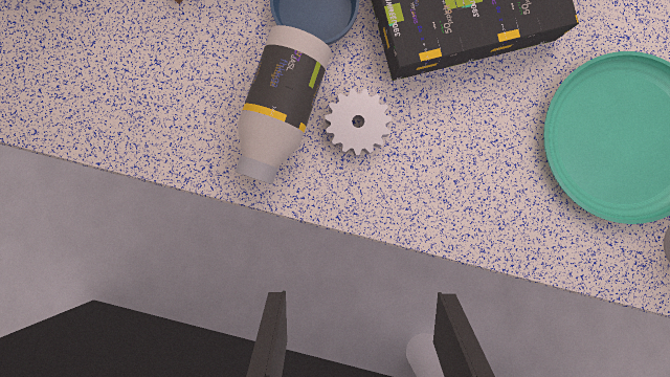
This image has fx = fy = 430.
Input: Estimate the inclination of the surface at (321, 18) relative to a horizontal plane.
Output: 0 deg
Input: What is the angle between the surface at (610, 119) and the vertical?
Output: 90 deg
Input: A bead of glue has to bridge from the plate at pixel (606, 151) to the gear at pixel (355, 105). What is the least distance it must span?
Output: 12.4 cm
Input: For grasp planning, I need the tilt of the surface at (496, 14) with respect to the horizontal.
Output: 0 deg
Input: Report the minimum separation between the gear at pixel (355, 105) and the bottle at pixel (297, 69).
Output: 1.2 cm
